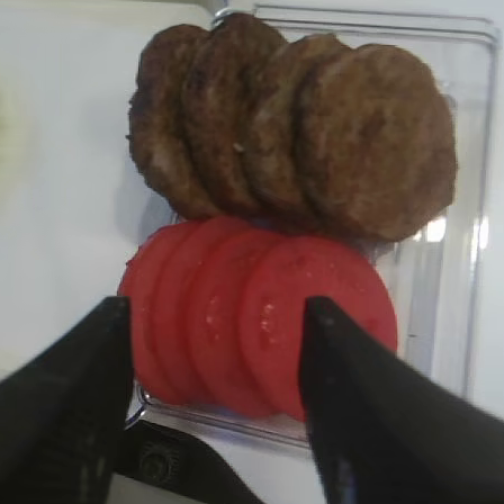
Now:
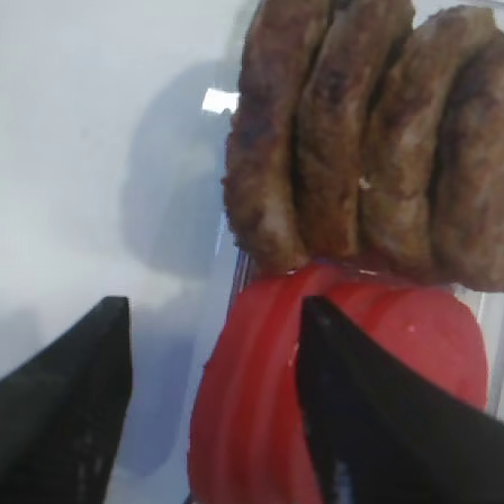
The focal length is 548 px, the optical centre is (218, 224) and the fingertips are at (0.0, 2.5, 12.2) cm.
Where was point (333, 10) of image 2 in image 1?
[204, 39]
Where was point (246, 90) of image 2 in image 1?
[139, 83]
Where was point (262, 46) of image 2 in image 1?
[147, 58]
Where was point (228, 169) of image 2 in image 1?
[130, 129]
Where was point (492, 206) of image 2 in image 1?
[336, 160]
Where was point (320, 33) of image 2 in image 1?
[192, 52]
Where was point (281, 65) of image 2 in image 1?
[158, 67]
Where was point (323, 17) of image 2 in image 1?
[195, 43]
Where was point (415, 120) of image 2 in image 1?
[267, 103]
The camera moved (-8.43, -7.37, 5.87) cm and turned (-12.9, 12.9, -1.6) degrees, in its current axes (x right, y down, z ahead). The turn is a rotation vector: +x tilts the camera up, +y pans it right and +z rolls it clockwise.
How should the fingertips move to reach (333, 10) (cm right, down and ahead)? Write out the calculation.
In image 1: (204, 39)
Lens distortion: small
Corrected for the turn = (204, 39) rotated by (12.9, -12.9, 1.6) degrees = (76, -124)
Disparity in x = 76 - 333 = -257 px
Pixels from centre = 76 - 218 = -142 px
Depth = (focal length * move right - pixels from centre * move ahead) / disparity = (548 * (-8.43) - (-142) * 5.87) / (-257) = (-4619.64 - (-833.54)) / (-257) = -3786.1 / (-257) = 14.7 cm
Right of the camera = (x - centre x) * depth / focal length = (333 - 218) * 14.7 / 548 = 3.1 cm
Down from the camera = (y - centre y) * depth / focal length = (10 - 224) * 14.7 / 548 = -5.7 cm
From the fingertips = (right, down, depth) - fingertips = (3.1, -5.7, 14.7) - (0.0, 2.5, 12.2) = (3.1, -8.2, 2.5) cm
Between the fingers? no
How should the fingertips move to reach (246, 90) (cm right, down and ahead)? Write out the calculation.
In image 1: (139, 83)
Lens distortion: small
Corrected for the turn = (139, 83) rotated by (12.9, -12.9, 1.6) degrees = (-2, -79)
Disparity in x = -2 - 246 = -248 px
Pixels from centre = -2 - 218 = -220 px
Depth = (focal length * move right - pixels from centre * move ahead) / disparity = (548 * (-8.43) - (-220) * 5.87) / (-248) = (-4619.64 - (-1291.4)) / (-248) = -3328.24 / (-248) = 13.4 cm
Right of the camera = (x - centre x) * depth / focal length = (246 - 218) * 13.4 / 548 = 0.7 cm
Down from the camera = (y - centre y) * depth / focal length = (90 - 224) * 13.4 / 548 = -3.3 cm
From the fingertips = (right, down, depth) - fingertips = (0.7, -3.3, 13.4) - (0.0, 2.5, 12.2) = (0.7, -5.8, 1.2) cm
Between the fingers? no
